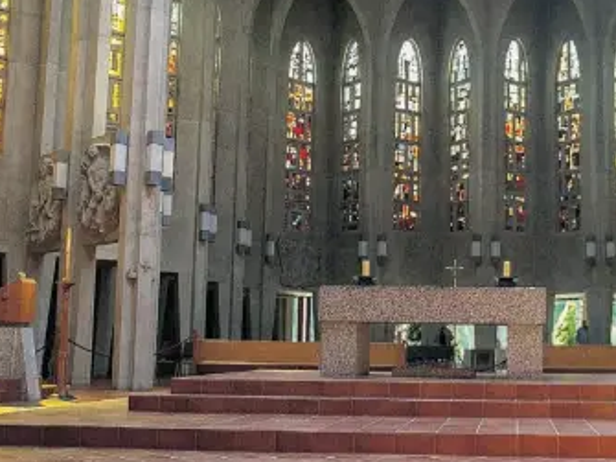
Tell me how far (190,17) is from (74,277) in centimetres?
794

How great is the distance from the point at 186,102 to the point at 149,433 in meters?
15.4

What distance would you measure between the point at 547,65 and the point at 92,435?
23.2 m

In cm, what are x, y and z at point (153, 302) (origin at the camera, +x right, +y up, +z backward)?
(-249, -116, -1676)

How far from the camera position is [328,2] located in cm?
2953

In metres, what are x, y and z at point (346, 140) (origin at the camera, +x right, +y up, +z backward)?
(1.13, 2.60, -28.91)

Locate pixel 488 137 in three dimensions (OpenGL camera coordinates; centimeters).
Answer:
(506, 263, -2787)

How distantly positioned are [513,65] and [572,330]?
7927mm

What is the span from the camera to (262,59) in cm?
2790

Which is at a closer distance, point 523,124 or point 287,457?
point 287,457

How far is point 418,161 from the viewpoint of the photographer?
95.7 ft

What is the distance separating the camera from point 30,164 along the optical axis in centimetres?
2007

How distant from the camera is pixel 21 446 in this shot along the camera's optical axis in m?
8.64

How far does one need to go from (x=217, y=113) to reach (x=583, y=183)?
403 inches

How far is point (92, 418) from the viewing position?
9528mm

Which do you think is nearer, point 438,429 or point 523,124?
point 438,429

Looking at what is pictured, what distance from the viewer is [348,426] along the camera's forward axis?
906 cm

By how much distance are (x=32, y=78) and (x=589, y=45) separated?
15.4m

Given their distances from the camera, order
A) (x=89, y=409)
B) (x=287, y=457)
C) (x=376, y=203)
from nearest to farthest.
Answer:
(x=287, y=457), (x=89, y=409), (x=376, y=203)

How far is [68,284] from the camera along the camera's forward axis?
44.2 ft

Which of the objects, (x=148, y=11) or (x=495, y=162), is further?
(x=495, y=162)

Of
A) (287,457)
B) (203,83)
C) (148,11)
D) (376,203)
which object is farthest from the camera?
(376,203)

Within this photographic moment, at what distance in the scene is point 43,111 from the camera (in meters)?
20.0
